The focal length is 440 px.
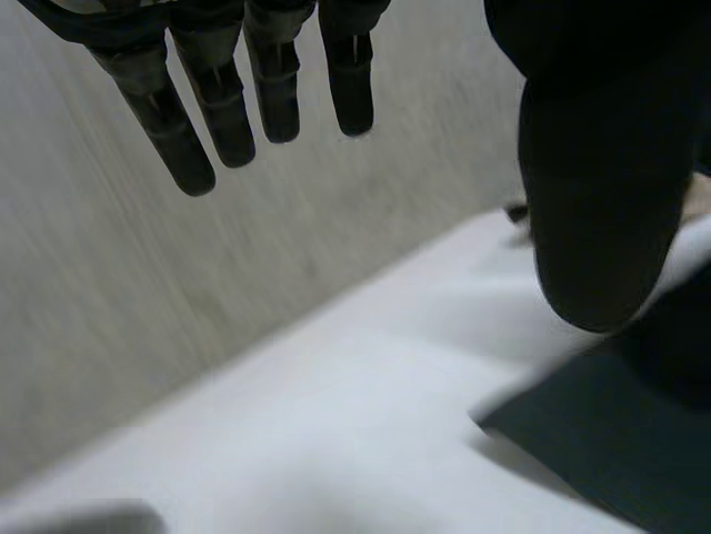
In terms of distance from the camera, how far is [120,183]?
1.946ft

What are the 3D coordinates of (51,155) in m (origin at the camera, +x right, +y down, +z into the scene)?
(-0.389, -0.147, 0.551)

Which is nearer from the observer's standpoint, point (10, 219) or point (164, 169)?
point (10, 219)

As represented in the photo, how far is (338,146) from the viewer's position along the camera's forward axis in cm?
77.7

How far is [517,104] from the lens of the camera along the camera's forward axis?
1.040 metres

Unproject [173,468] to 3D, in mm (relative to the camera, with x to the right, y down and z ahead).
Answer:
(-186, 202, 441)

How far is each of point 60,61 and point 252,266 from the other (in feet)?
1.203

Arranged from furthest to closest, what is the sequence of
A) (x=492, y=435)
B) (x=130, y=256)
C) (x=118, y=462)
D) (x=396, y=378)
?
(x=130, y=256)
(x=118, y=462)
(x=396, y=378)
(x=492, y=435)

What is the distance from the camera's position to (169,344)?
63.0 centimetres

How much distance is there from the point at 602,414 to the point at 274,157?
59.0 centimetres

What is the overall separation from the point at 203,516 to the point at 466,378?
0.247m

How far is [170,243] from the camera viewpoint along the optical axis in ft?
2.064

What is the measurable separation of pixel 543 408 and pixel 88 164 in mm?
605

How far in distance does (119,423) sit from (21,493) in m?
0.125

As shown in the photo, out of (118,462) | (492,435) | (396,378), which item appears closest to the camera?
(492,435)

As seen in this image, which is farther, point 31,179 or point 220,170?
point 220,170

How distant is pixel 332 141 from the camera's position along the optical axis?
77.1 cm

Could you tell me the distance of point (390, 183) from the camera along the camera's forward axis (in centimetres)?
84.1

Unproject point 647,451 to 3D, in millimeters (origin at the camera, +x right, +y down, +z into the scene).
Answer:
(171, 106, 254)

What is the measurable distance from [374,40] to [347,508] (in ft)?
2.601

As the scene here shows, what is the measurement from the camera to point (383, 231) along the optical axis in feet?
2.736

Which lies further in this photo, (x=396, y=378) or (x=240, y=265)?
(x=240, y=265)

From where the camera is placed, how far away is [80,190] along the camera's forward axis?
1.865ft
